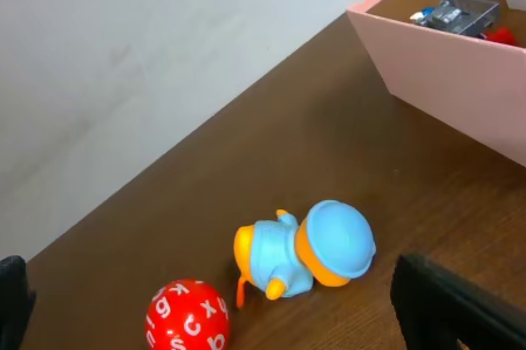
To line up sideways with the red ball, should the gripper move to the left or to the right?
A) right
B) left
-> B)
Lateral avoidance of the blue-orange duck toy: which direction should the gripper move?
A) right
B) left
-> B)
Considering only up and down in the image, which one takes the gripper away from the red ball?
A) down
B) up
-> B)
